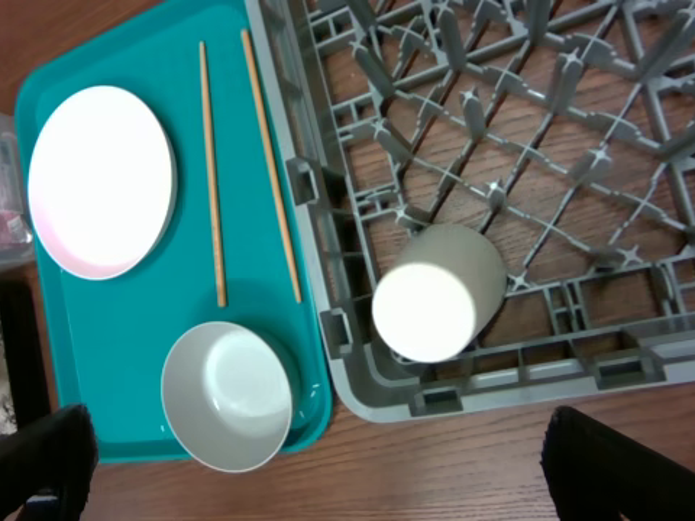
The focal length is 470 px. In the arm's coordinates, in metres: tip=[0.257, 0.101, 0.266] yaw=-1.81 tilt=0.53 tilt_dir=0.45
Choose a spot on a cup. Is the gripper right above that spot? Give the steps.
Cup: pixel (439, 295)
Going straight down, the gripper lands at: (427, 317)
Offset right in the image ≈ 0.006 m
Offset up in the image ≈ 0.013 m
Image right, in the arm's axes = (cos(yaw), sin(yaw)) = (cos(-1.81), sin(-1.81)) = (-0.237, -0.972)
Image up, in the arm's axes = (-sin(yaw), cos(yaw)) = (0.972, -0.237)
Move = offset right * image right + offset up * image up = 0.006 * (-0.237, -0.972) + 0.013 * (0.972, -0.237) = (0.011, -0.009) m
Goal = tip + move = (0.257, 0.101) + (0.011, -0.009) = (0.268, 0.092) m
Length of the move = sqrt(0.011^2 + (-0.009)^2) = 0.014 m
Lined up (within 0.02 m)? 0.014 < 0.02, so yes
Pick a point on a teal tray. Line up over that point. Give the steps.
Teal tray: pixel (120, 319)
Going straight down, the gripper lands at: (427, 317)
Offset right in the image ≈ -0.316 m
Offset up in the image ≈ -0.036 m
Image right, in the arm's axes = (cos(yaw), sin(yaw)) = (cos(-1.81), sin(-1.81)) = (-0.237, -0.972)
Image up, in the arm's axes = (-sin(yaw), cos(yaw)) = (0.972, -0.237)
Move = offset right * image right + offset up * image up = -0.316 * (-0.237, -0.972) + (-0.036) * (0.972, -0.237) = (0.040, 0.316) m
Goal = tip + move = (0.257, 0.101) + (0.040, 0.316) = (0.297, 0.417) m
Length of the move = sqrt(0.040^2 + 0.316^2) = 0.319 m
Lined up to begin with (within 0.02 m)? 0.319 >= 0.02, so no
